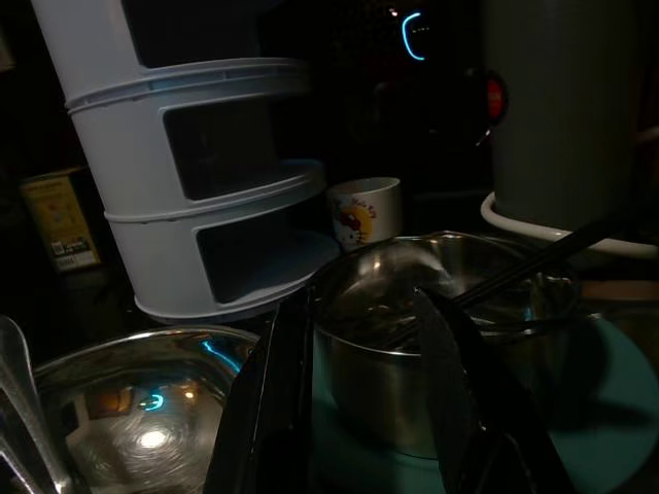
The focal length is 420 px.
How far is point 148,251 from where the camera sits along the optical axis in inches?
14.86

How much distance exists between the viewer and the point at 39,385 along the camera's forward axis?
189mm

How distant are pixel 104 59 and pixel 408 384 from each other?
32.4 cm

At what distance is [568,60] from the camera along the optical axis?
0.318 meters

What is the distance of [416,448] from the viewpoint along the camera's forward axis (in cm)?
19.9

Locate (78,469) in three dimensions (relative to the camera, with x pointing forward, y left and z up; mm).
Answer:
(160, 97, -90)

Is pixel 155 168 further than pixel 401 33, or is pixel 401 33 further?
pixel 401 33

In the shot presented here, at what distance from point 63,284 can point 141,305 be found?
9.13 inches

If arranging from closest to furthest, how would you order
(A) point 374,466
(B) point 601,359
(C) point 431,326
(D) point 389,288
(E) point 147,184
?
(C) point 431,326
(A) point 374,466
(B) point 601,359
(D) point 389,288
(E) point 147,184

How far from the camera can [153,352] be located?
203 mm

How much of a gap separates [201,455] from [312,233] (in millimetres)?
398

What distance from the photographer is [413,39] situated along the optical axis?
0.487 m

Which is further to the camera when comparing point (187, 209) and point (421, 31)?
point (421, 31)

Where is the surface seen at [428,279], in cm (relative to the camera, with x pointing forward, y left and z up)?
(29.3, -7.1, -2.9)

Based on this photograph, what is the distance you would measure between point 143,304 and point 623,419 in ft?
1.314

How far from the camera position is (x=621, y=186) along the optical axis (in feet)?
1.157

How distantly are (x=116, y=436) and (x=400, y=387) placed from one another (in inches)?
4.84

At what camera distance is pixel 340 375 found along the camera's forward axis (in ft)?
0.700

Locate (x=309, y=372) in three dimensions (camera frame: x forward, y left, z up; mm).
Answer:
(79, 4, -25)

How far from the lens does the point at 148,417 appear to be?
181 mm

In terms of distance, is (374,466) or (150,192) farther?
(150,192)

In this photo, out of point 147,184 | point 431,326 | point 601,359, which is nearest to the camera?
point 431,326

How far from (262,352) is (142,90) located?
30.9cm
